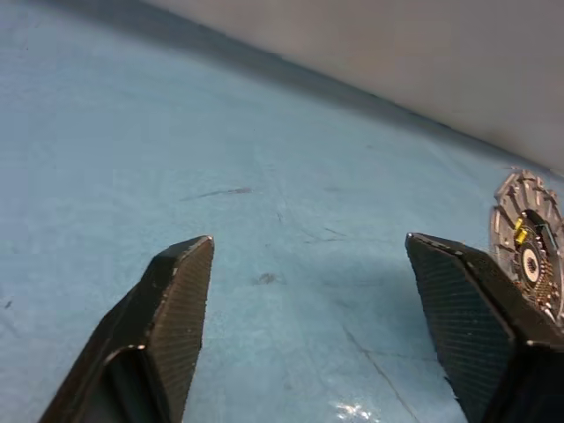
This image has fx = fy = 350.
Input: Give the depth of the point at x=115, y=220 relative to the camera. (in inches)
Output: 5.8
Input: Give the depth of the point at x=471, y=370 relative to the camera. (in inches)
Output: 2.8
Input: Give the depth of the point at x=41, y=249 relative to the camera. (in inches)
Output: 4.9
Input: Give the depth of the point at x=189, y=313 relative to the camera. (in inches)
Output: 3.2
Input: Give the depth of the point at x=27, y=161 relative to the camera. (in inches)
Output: 5.9
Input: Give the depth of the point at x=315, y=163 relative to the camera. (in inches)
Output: 10.9
